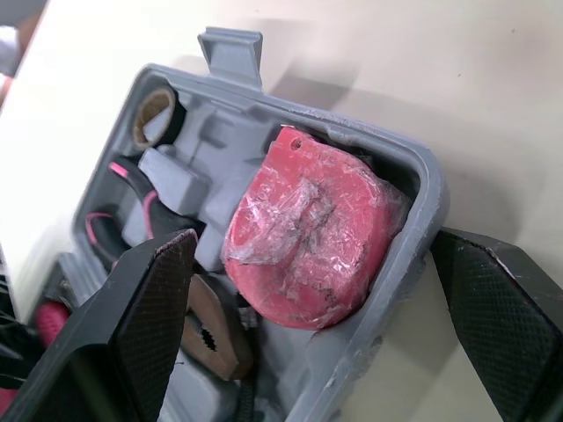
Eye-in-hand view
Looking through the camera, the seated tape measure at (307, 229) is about 98 millimeters away.
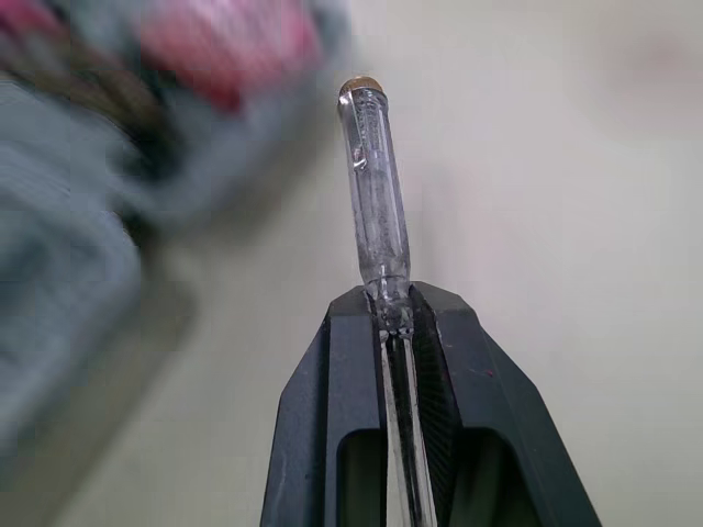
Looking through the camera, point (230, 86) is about 139 millimeters away.
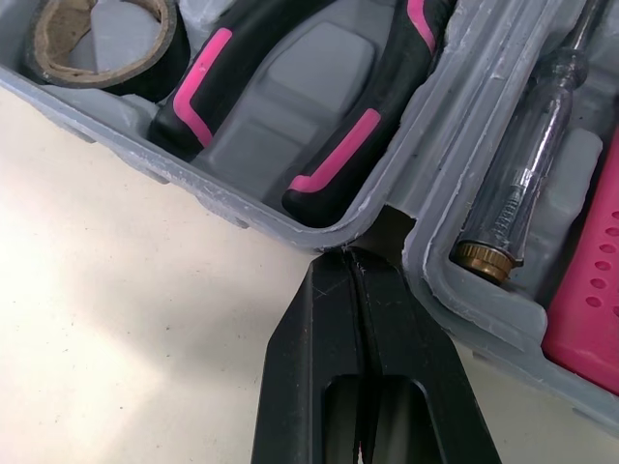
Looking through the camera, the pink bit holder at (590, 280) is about 81 millimeters away.
